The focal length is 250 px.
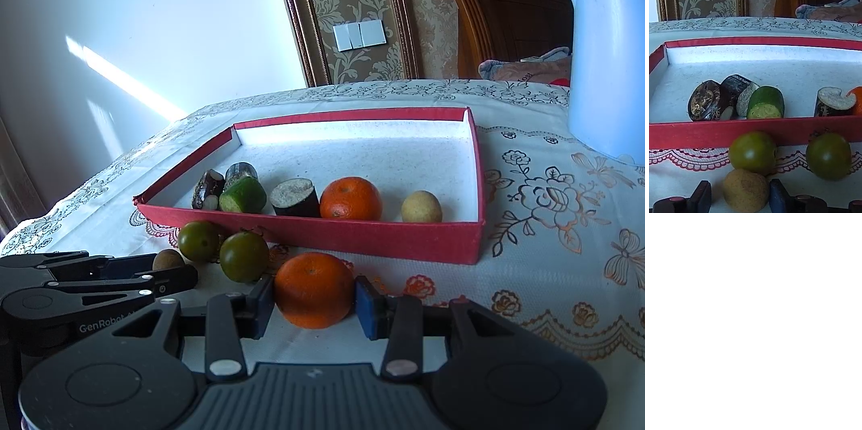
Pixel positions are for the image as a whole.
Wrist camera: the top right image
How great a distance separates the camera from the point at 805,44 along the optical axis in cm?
35.8

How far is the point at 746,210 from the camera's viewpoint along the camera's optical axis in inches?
5.59

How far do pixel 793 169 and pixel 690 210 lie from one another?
10.4 cm

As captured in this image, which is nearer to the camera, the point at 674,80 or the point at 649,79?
the point at 649,79

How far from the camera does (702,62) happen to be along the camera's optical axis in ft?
1.157

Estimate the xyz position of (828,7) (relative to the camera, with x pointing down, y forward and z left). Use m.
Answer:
(-0.552, 1.294, -0.406)

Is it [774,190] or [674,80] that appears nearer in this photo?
[774,190]

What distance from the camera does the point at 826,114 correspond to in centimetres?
20.8

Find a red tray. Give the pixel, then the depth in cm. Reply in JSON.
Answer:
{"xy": [776, 134], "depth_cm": 19.4}

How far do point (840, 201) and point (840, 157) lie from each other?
0.031 metres

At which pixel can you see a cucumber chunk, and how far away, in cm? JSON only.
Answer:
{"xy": [766, 103], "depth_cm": 20.8}

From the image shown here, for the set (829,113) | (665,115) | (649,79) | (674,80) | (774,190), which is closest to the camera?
(774,190)

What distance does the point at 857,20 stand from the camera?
108.8 centimetres

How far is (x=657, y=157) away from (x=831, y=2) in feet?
4.747

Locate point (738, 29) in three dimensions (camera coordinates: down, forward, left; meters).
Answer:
(-0.167, 0.529, 0.036)

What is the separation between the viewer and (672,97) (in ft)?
0.900

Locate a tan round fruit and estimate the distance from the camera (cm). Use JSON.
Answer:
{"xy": [745, 194], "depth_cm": 13.9}

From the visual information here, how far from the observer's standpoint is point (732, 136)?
19.2cm

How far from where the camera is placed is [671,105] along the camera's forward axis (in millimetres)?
260

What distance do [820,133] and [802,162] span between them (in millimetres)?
27
